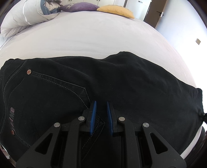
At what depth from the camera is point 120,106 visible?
4.97 inches

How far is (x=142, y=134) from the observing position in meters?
0.058

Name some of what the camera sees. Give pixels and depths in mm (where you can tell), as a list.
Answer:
- purple cushion [80,7]
- rumpled duvet [29,14]
- black pants [116,82]: 140 mm
- yellow cushion [115,11]
- copper rivet [28,71]
- white bed [90,38]: 240 mm

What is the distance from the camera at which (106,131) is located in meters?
0.106

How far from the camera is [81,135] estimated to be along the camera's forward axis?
6.1cm

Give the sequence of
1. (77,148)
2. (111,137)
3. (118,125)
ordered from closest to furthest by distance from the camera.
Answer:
(77,148), (118,125), (111,137)

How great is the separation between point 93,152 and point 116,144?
0.037 m

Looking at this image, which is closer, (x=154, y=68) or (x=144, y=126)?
(x=144, y=126)

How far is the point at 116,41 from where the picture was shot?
25.9 cm

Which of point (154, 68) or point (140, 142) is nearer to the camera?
point (140, 142)

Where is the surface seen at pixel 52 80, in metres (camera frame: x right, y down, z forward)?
(-0.083, -0.007, 0.119)

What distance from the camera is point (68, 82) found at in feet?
0.406

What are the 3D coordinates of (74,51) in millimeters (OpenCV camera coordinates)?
(-72, -89, 194)

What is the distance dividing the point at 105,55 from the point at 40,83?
171mm

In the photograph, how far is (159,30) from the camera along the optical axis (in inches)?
53.89

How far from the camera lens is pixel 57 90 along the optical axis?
11.5 cm

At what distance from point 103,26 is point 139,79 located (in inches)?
13.07

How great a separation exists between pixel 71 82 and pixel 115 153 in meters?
0.134
